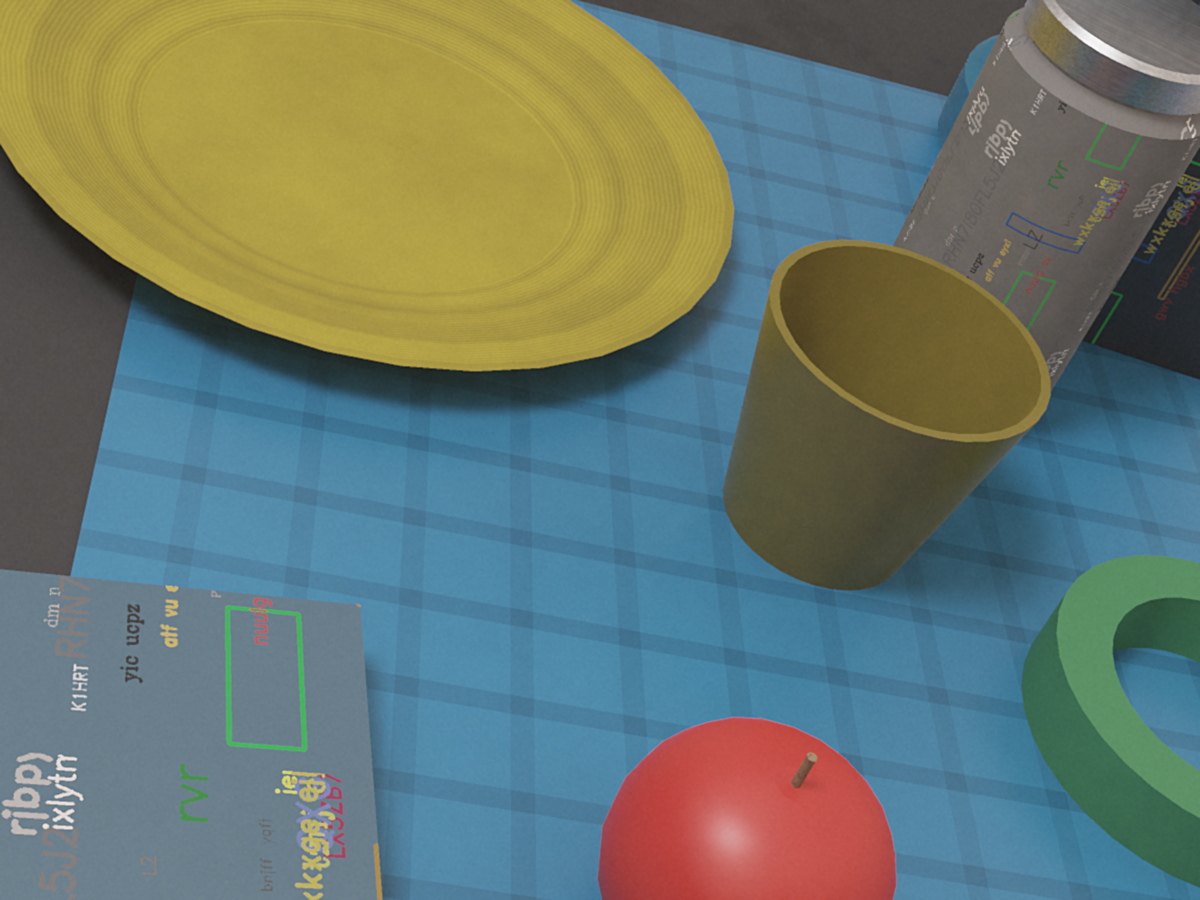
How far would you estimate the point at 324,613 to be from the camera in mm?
506

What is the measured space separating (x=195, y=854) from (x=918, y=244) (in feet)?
1.076

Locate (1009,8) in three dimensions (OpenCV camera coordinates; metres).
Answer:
(0.193, -0.208, 0.943)

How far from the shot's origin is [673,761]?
463 mm

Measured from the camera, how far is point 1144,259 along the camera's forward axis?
72.3cm

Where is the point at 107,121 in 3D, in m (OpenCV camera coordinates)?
(-0.161, -0.107, 0.652)

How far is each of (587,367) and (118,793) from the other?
0.248m

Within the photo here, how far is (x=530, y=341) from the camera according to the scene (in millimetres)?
622

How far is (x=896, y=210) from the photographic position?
0.777m

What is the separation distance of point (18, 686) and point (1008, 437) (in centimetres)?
27.3

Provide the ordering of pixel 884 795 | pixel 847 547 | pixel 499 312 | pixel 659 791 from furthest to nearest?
pixel 499 312 > pixel 847 547 > pixel 884 795 > pixel 659 791

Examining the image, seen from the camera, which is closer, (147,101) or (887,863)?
(887,863)

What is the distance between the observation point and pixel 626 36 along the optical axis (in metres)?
0.812

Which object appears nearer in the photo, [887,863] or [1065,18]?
[887,863]

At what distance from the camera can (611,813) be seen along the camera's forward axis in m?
0.470

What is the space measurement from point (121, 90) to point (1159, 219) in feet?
1.195

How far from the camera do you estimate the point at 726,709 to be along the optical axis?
55.6 cm

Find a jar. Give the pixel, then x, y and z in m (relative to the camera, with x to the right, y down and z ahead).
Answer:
[1064,159], at (0.141, -0.088, 0.606)
